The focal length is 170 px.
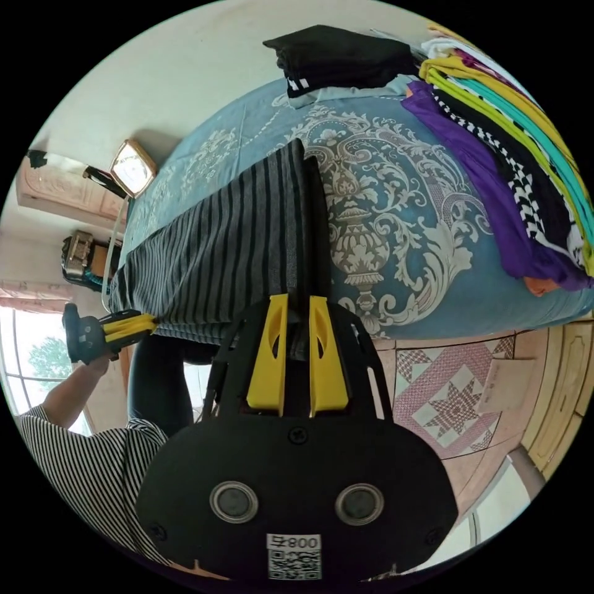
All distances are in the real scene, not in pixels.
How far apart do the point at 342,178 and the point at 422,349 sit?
2.426ft

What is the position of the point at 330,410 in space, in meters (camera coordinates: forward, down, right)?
(0.057, 0.041, 0.012)

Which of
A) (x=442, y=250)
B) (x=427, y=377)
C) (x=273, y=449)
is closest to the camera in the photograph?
(x=273, y=449)

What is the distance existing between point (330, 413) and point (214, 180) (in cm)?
52.9

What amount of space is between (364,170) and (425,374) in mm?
801

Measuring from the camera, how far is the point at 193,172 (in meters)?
0.444

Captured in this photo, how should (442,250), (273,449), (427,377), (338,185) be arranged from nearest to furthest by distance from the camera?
1. (273,449)
2. (442,250)
3. (338,185)
4. (427,377)

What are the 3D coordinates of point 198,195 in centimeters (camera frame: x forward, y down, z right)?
(39.1, -30.2, -28.9)

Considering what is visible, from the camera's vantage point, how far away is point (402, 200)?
175mm

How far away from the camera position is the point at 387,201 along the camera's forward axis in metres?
0.183

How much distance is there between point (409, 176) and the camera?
0.567 feet

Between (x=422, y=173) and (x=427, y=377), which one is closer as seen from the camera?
(x=422, y=173)

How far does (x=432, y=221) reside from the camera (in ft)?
0.519

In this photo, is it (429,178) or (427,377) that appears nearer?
(429,178)

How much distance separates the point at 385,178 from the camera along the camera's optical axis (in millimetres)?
186

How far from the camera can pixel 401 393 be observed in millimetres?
645

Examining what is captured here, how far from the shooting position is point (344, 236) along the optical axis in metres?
0.198

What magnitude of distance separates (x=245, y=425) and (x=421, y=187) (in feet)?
0.935

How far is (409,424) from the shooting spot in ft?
1.990

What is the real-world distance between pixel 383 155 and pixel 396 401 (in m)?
0.884

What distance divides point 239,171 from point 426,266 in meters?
0.408

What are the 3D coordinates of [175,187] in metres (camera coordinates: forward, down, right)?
(0.501, -0.456, -0.500)

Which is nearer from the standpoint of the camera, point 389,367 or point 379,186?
point 379,186
